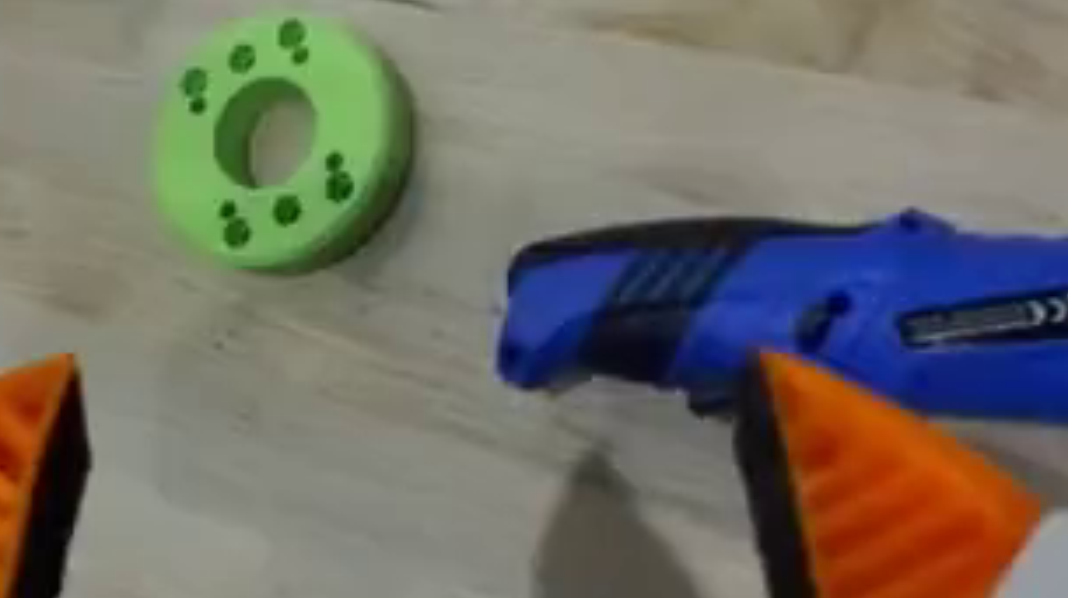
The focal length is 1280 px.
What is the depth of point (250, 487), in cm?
42.5
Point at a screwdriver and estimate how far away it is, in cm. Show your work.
Position in the image: (1041, 326)
Endpoints: (986, 414), (993, 236)
Span in the image = √((993 - 986)² + (414 - 236)²) = 178 px
Actual span ≈ 4.5 cm
Distance from the camera = focal length · actual span / span in the image = 1280 · 4.5 / 178 = 32.4 cm
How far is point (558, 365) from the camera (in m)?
0.36
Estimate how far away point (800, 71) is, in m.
0.38
